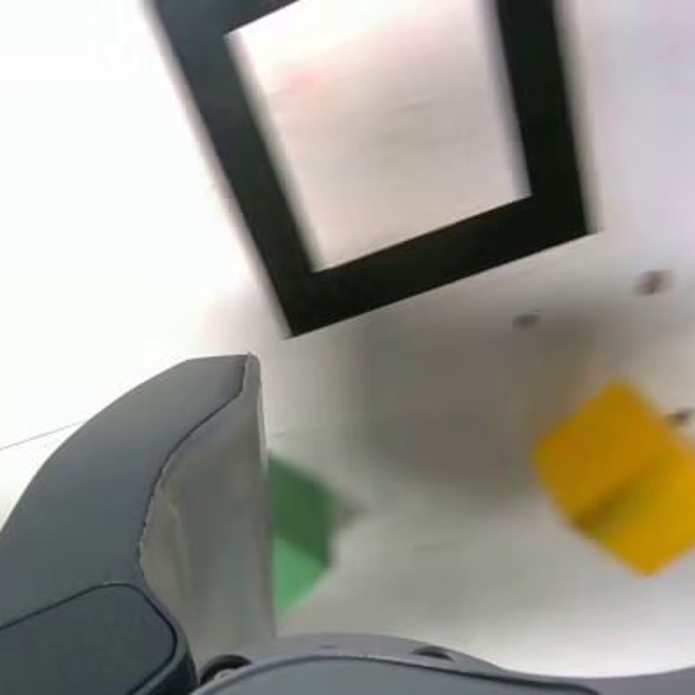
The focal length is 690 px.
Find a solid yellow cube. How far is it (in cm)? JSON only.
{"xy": [624, 477], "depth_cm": 21.1}
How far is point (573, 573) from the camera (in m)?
0.28
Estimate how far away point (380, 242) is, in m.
0.21
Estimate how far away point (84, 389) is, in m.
0.24
